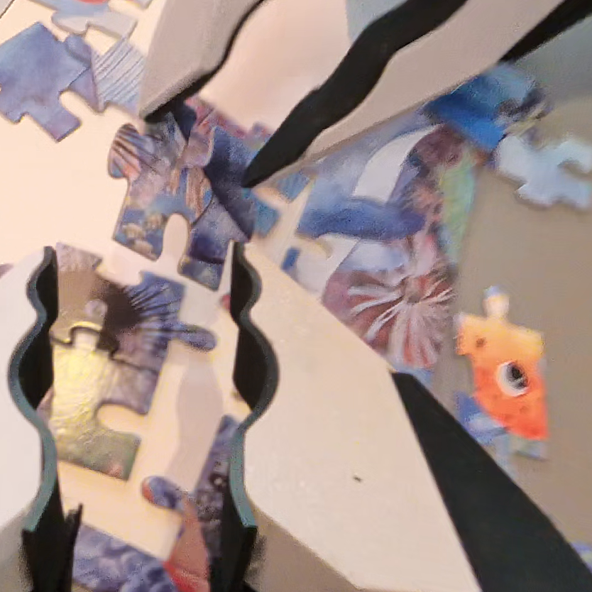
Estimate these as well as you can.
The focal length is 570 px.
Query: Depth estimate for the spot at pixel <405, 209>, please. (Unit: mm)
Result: 245 mm.
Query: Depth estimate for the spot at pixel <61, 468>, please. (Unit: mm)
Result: 157 mm.
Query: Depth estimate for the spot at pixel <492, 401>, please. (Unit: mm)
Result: 226 mm.
